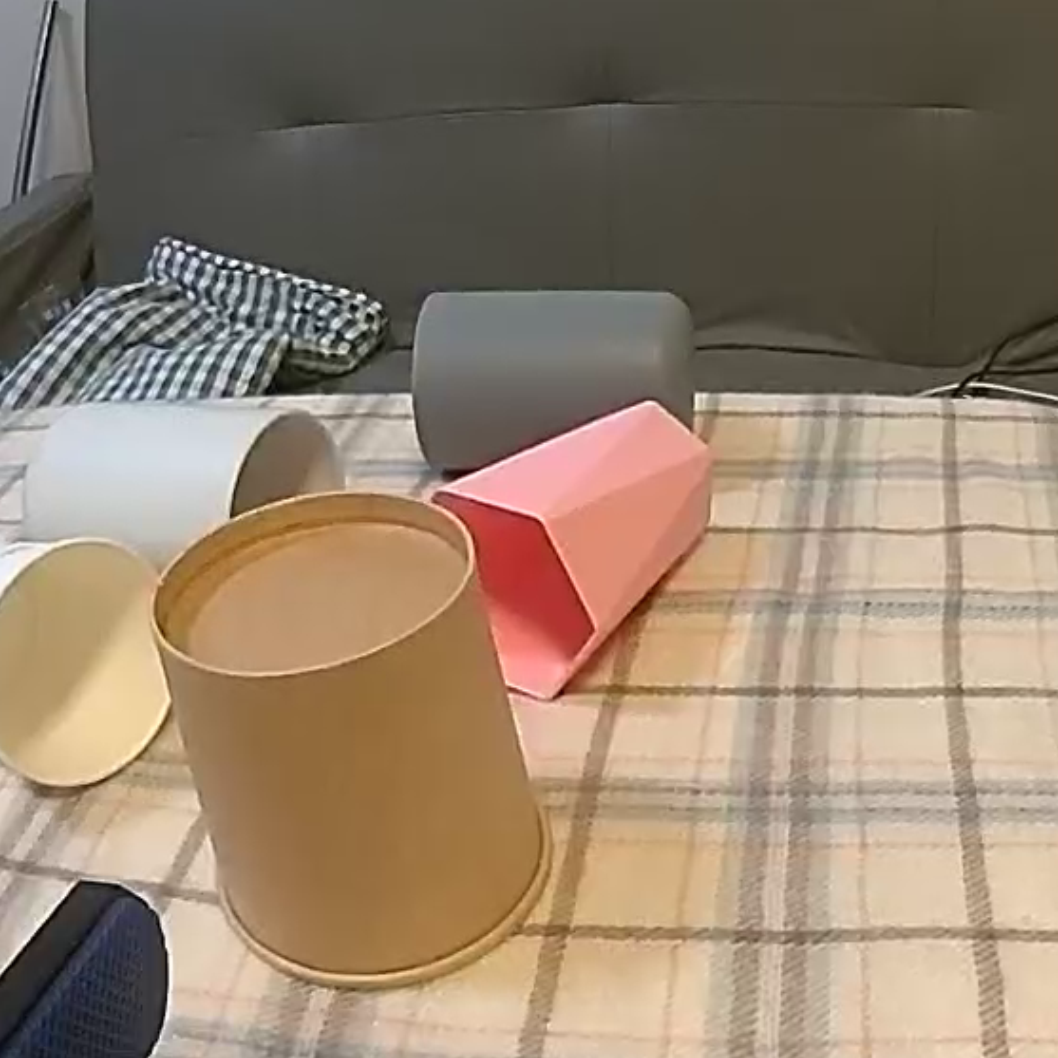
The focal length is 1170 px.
**Question:** Suppose a bug flipped the camera feed horizontally. Would the plain white cup near column 177, row 473 then show up to the right or left of the pink cup near column 595, row 540?
**Answer:** right

**Question:** If the pink cup near column 595, row 540 were nudged slightly to the left in the image, would the gap between it and the floral white cup near column 35, row 658 in the photo shrink?
**Answer:** yes

**Question:** Leaving out the nearer of the brown paper cup near column 352, row 739 and the pink cup near column 595, row 540 to the camera, is the pink cup near column 595, row 540 the one left?
**Answer:** yes

**Question:** On the horizontal interval spanning the centers of the floral white cup near column 35, row 658 and the brown paper cup near column 352, row 739, which end, right or left, is the floral white cup near column 35, row 658 at?
**Answer:** left

**Question:** In image coordinates where y increases downward, which object has the smaller y value: the grey cup near column 551, row 378 or the floral white cup near column 35, row 658?
**Answer:** the grey cup

